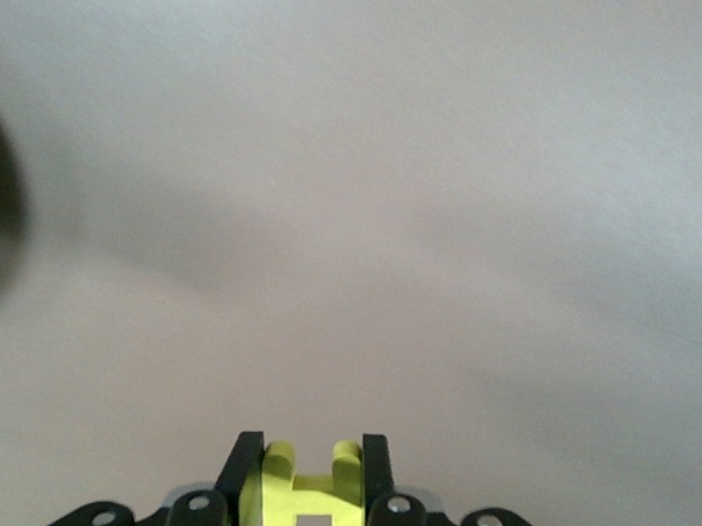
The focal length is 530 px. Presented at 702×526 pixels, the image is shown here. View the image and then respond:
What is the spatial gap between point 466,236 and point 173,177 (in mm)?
174

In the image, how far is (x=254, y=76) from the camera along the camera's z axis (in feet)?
0.946

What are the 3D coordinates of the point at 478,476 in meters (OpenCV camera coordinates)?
(0.086, 0.145, 0.349)

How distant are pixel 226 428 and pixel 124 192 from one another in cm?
16.7

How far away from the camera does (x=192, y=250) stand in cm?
31.7

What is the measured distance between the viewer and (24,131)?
11.97 inches

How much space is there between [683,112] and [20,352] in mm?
427

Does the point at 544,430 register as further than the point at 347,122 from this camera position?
Yes

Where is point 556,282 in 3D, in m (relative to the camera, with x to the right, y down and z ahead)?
(0.121, 0.012, 0.309)

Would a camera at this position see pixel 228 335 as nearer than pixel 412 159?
No

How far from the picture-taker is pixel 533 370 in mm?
326

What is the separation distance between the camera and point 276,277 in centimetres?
31.9

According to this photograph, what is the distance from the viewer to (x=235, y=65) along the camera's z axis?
0.943 ft

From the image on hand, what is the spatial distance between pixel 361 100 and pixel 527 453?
0.814 ft

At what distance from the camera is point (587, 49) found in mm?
274

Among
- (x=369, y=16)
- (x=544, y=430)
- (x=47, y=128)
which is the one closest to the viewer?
(x=369, y=16)

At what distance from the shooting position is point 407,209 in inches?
11.92

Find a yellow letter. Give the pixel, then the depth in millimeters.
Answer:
(307, 495), 141 millimeters
